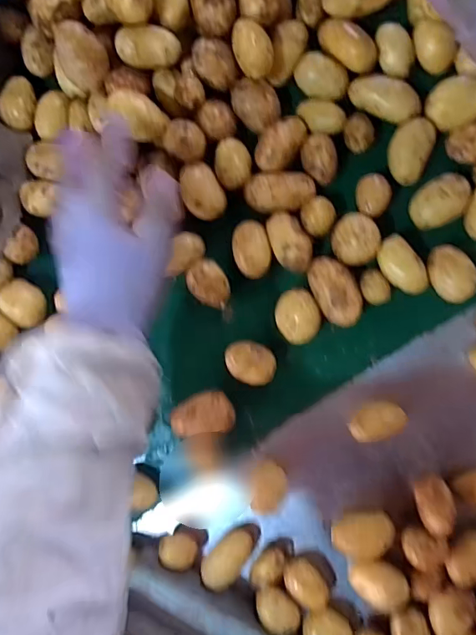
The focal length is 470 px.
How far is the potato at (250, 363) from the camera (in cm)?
45.7
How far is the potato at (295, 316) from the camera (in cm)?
45.1
